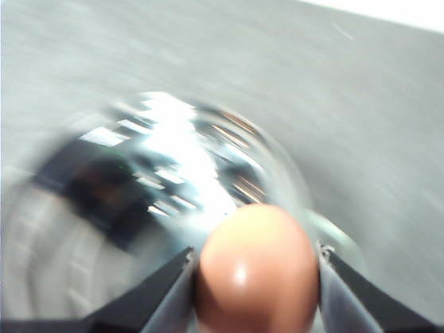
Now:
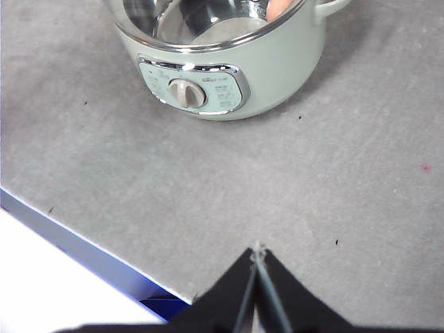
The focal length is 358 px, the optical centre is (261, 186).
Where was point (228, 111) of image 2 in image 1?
out of view
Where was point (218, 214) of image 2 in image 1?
out of view
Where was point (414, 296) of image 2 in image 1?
out of view
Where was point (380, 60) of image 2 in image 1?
hidden
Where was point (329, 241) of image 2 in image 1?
out of view
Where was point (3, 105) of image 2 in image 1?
out of view
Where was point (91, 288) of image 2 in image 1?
out of view
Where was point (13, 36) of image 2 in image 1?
out of view
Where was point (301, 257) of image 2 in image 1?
out of view
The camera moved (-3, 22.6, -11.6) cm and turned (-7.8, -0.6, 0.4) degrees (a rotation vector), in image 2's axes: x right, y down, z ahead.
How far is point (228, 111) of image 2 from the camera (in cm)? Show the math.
In image 1: out of view, so can't triangulate
Estimated depth ≈ 40.6 cm
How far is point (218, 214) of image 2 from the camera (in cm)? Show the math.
In image 1: out of view, so can't triangulate
Estimated depth ≈ 41.6 cm
